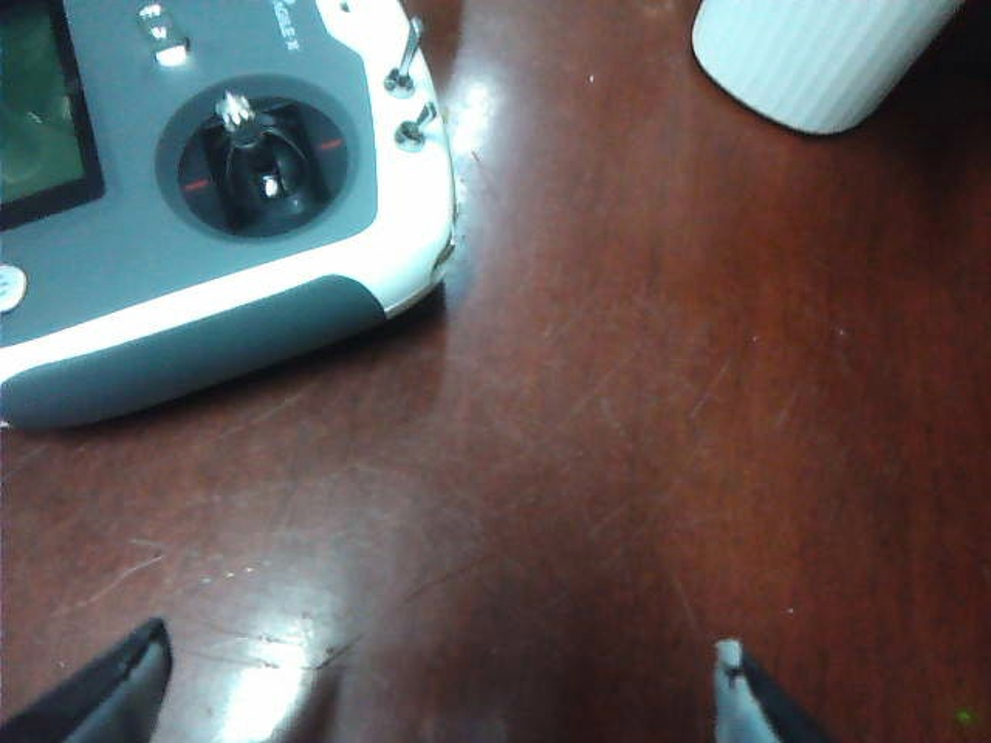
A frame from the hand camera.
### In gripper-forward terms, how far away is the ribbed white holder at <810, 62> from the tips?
About 0.23 meters along the axis.

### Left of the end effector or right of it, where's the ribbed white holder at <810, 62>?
Going by the photo, right.

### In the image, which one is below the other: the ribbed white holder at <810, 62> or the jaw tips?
The jaw tips appear below the ribbed white holder at <810, 62> in the image.

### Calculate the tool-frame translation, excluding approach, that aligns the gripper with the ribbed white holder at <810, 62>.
Move the gripper 0.12 meters to the right and 0.05 meters up.

